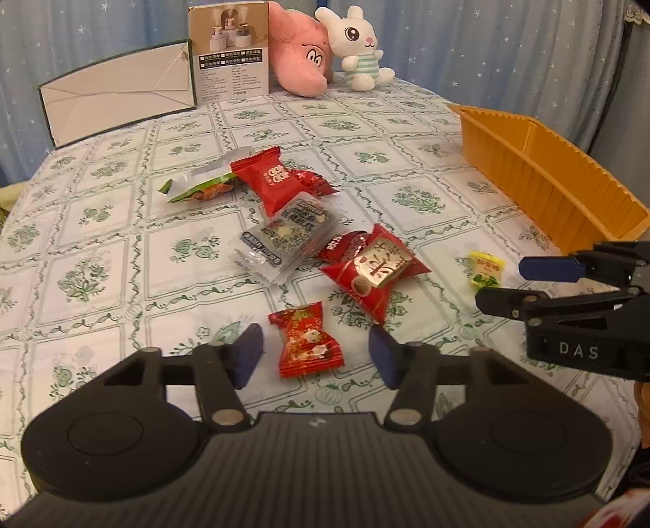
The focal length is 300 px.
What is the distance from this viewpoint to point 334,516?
0.115 feet

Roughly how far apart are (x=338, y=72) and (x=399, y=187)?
0.41 metres

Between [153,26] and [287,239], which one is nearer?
[287,239]

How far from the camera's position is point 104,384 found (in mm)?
64

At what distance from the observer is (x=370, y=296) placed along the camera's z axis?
169 millimetres

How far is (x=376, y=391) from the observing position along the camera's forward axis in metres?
0.15

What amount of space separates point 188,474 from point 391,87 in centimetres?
70.5

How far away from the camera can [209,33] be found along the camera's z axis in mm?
368

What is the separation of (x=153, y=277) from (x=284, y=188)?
12.0 cm

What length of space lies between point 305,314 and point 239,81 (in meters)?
0.45

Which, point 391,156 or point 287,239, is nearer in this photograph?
point 287,239

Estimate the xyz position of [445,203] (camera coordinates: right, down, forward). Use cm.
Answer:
(12.3, -5.2, 27.1)

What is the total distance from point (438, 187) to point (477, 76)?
772 mm

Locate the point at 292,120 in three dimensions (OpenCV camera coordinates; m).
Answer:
(-0.034, -0.185, 0.383)

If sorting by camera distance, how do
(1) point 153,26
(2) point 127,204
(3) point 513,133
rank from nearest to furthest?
(2) point 127,204 < (3) point 513,133 < (1) point 153,26

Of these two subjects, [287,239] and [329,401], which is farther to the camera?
[287,239]

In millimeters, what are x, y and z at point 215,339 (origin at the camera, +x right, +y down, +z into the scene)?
(-59, 47, 164)

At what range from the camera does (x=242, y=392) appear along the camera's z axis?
143 mm

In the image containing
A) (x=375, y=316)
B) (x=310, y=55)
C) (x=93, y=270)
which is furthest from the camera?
(x=310, y=55)

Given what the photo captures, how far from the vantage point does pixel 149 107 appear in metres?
0.39

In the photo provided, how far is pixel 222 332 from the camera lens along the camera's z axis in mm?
168

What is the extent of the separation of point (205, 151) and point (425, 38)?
2.536ft

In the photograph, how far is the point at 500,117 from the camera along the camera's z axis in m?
0.34
